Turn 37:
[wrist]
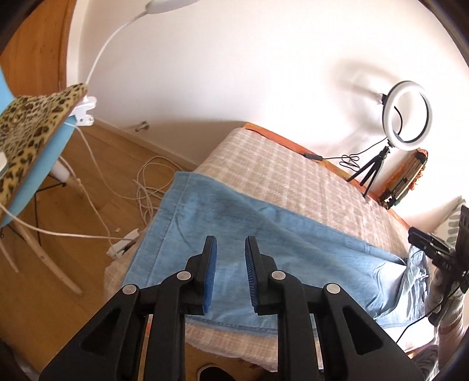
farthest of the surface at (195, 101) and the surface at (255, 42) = surface at (195, 101)
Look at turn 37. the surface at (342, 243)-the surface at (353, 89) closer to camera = surface at (342, 243)
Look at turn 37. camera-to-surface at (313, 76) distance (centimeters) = 46
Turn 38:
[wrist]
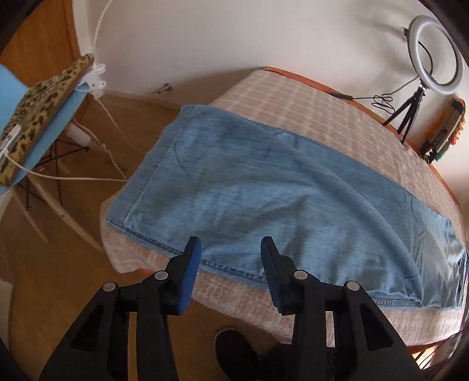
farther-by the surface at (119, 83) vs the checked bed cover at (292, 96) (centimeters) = 53
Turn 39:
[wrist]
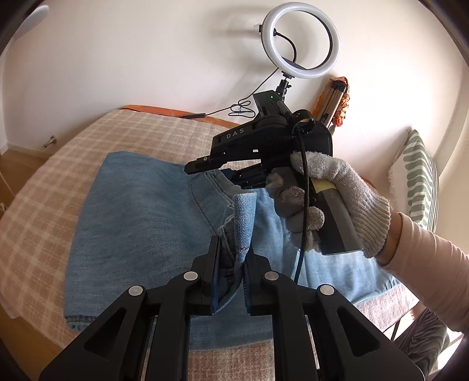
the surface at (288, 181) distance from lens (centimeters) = 17
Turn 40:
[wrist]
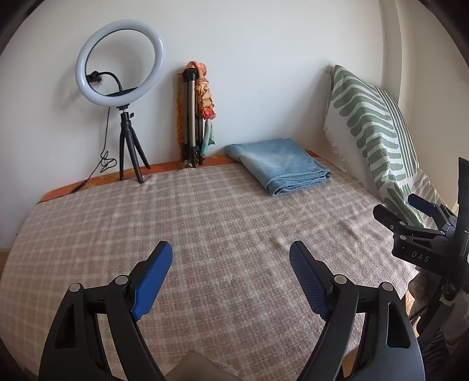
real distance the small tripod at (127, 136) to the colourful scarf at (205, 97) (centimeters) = 24
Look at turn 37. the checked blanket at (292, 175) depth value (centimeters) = 46
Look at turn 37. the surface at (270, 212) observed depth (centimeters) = 34
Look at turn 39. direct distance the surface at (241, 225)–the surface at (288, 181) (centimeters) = 10
